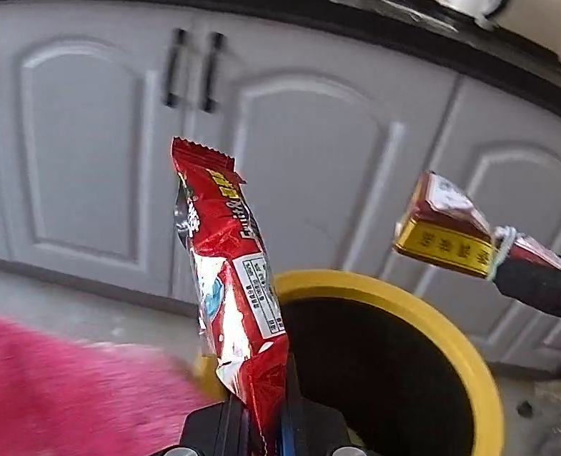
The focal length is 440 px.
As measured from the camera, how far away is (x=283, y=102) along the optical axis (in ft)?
2.141

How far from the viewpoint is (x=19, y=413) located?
200 millimetres

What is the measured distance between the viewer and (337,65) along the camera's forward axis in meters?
0.612

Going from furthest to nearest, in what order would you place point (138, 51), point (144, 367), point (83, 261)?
point (83, 261)
point (138, 51)
point (144, 367)

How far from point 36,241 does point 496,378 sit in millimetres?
1155

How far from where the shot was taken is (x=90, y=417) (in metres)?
0.215

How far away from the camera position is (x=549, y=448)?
0.758m

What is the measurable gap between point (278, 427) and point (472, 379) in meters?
0.346

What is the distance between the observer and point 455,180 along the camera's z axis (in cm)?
69.8

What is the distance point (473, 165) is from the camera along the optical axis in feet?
2.225

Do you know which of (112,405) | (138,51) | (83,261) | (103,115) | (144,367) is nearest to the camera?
(112,405)

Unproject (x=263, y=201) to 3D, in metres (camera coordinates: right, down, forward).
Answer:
(-0.029, -0.045, 0.759)

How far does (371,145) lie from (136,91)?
0.382m

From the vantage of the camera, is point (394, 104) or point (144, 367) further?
point (394, 104)

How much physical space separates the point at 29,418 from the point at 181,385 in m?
0.096

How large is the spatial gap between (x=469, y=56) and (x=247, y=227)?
57.6 centimetres

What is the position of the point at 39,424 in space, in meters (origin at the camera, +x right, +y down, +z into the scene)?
(-0.134, 0.107, 0.200)

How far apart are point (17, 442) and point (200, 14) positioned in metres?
0.582

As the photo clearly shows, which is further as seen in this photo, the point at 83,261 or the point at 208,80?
the point at 83,261

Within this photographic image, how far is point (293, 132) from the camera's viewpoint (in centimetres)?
68.0

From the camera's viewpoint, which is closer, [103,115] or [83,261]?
[103,115]

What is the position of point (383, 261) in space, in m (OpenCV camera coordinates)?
(0.193, 0.060, 0.807)

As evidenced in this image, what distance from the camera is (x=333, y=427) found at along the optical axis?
0.300 feet
